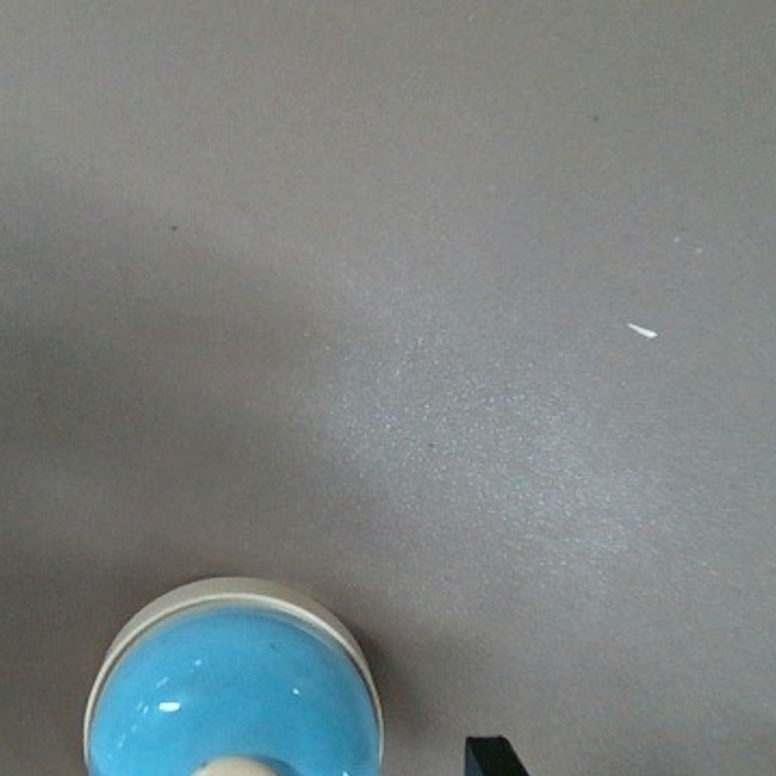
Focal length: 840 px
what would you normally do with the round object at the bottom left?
it looks like a lid or a bell-like item with a knob, so it'd normally be either for covering a container or for ringing.
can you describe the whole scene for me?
a mostly bare, grayish surface fills the view, with a soft patch of light shining on it and a few tiny specks. at the bottom left there's a shiny blue dome with a cream rim and a cream knob, partly cut off by the edge. a small black shape pokes in at the bottom, right of the middle.
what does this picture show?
a glossy blue, cream-rimmed round object sitting on a plain gray surface, with a bit of something black at the bottom edge.
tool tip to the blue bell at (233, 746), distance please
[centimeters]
about 2 centimetres
